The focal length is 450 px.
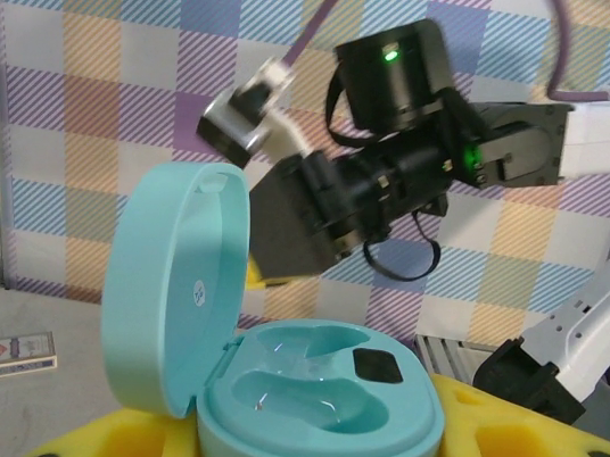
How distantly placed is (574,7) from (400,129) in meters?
0.517

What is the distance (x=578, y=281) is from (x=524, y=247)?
112 mm

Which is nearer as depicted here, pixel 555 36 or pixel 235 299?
pixel 235 299

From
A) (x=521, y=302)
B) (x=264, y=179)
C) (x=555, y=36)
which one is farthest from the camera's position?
(x=521, y=302)

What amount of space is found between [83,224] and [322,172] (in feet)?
2.113

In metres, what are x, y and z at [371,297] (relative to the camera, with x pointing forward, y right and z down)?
(0.751, 0.113, 0.117)

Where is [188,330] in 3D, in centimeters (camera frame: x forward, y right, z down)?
(9.0, -2.3, 2.1)

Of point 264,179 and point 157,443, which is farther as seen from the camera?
point 264,179

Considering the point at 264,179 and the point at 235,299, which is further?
the point at 264,179

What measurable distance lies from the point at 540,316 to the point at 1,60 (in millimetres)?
955

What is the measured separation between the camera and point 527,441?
0.072m

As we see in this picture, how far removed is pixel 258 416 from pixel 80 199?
2.548ft

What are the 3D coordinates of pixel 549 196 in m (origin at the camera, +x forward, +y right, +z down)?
(0.685, 0.382, -0.050)

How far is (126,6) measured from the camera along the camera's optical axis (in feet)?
2.185

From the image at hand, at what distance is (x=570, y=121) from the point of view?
30.8 centimetres

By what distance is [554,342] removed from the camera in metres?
0.396

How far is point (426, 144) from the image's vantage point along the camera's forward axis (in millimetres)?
308

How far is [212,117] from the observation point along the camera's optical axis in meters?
0.280

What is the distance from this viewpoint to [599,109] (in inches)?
12.36

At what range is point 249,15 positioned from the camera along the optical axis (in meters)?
0.658

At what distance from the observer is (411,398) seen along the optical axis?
0.075 metres

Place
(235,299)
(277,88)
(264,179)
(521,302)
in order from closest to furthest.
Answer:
(235,299) → (264,179) → (277,88) → (521,302)

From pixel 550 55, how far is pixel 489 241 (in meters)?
0.289
